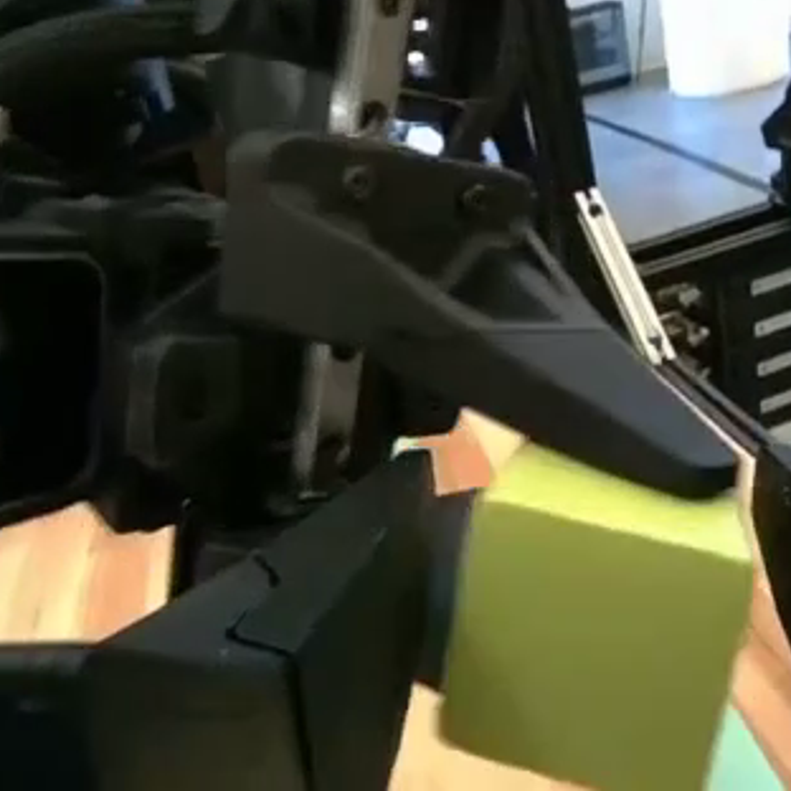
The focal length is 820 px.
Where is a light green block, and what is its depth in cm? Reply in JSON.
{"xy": [602, 602], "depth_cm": 8.0}
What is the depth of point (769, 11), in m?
4.60
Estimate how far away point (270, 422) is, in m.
0.15
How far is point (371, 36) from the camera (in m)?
0.13
